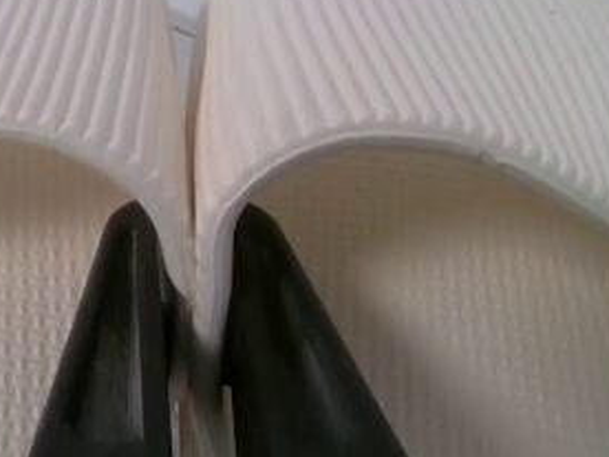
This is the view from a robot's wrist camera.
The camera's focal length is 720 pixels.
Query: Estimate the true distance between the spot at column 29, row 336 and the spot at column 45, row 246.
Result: approx. 2.7 centimeters
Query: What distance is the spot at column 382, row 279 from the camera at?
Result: approx. 17.5 centimeters
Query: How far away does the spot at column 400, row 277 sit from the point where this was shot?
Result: approx. 17.5 centimeters
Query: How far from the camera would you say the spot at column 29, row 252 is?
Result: approx. 19.2 centimeters
